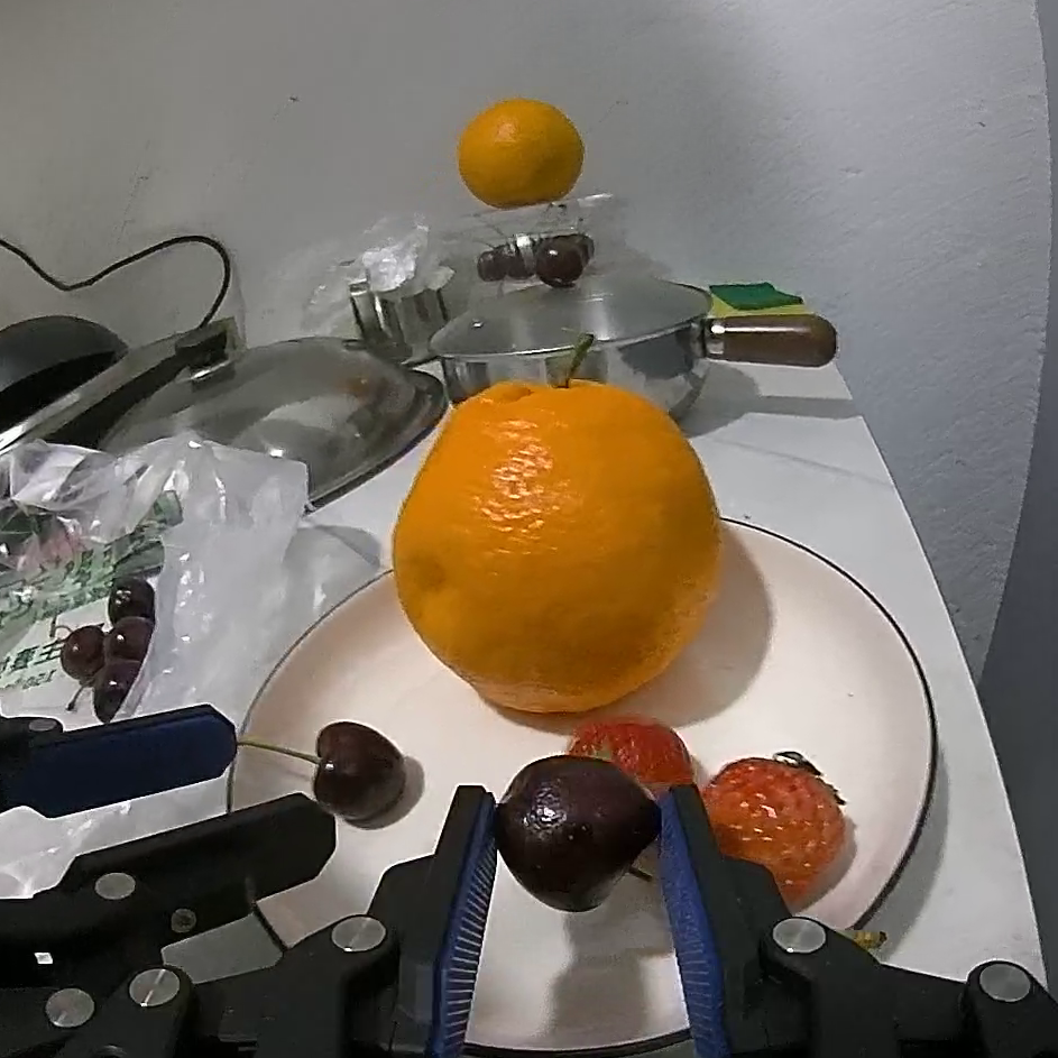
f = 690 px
1. would the dark cherry seen at (573, 831) travel farther from the camera or closer to it on its way to the loose cherry seen at (360, 773)?
farther
2. Getting the loose cherry seen at (360, 773) to the plate seen at (877, 675) means moving it which way on screen, right or left?
right
3. To get the plate seen at (877, 675) over to the dark cherry seen at (573, 831), would it have to move closer to the camera or farther from the camera?
closer
